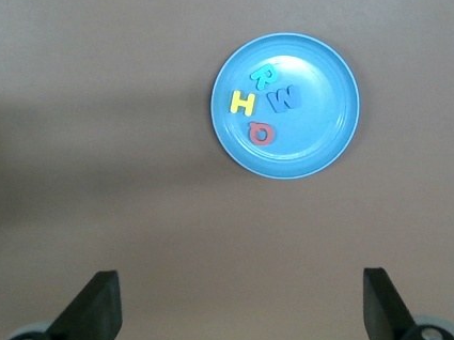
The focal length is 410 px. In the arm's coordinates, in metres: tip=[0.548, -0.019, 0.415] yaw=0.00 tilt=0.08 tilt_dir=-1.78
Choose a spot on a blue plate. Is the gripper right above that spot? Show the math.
Blue plate: pixel (285, 91)
Going straight down, the gripper lands at: (264, 110)
Gap right in the picture ≈ 0.029 m
Gap up in the picture ≈ 0.026 m
Picture right, in the arm's axes = (cos(yaw), sin(yaw)) = (cos(0.00), sin(0.00)) = (1.000, 0.000)
Picture up, in the arm's axes = (-sin(yaw), cos(yaw)) = (0.000, 1.000)
Move = gap right × picture right + gap up × picture up = 0.029 × (1.000, 0.000) + 0.026 × (0.000, 1.000) = (0.029, 0.026) m
Target = tip + move = (0.548, -0.019) + (0.029, 0.026) = (0.577, 0.007) m
Length of the move = √(0.029² + 0.026²) = 0.039 m
Lined up (within 0.02 m)? 0.039 ≥ 0.02, so no
